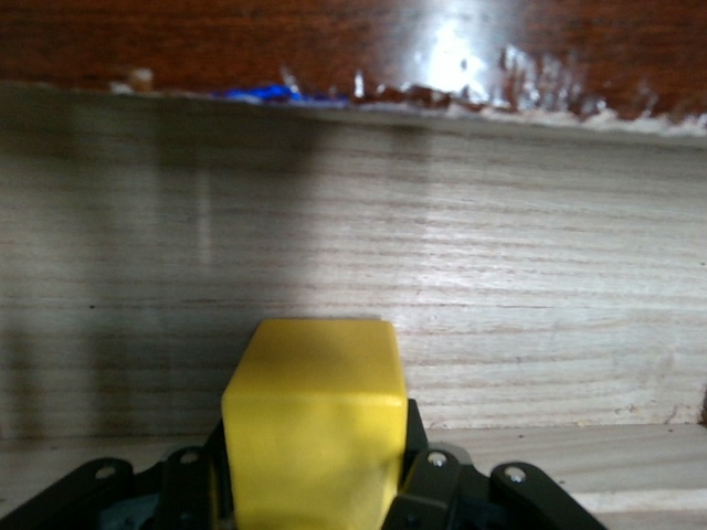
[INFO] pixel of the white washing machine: no white washing machine in this image
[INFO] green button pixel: no green button visible
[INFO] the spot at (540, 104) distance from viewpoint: 65 millimetres
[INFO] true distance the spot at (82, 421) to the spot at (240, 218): 99 millimetres
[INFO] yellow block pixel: (315, 414)
